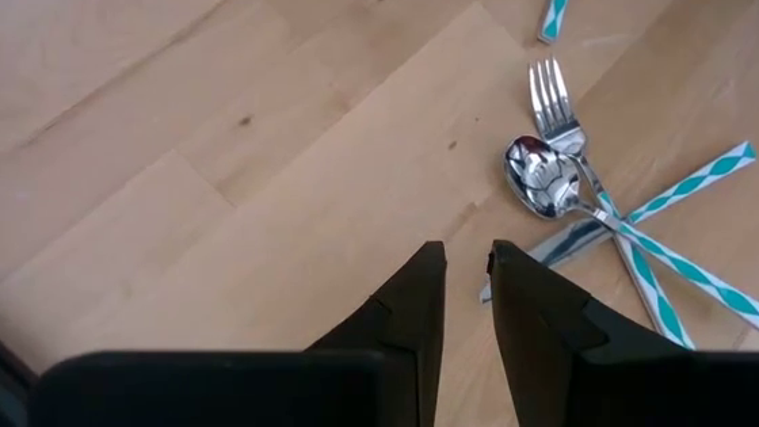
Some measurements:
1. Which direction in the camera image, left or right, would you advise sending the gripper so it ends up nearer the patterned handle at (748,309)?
right
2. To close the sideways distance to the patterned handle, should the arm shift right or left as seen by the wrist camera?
right
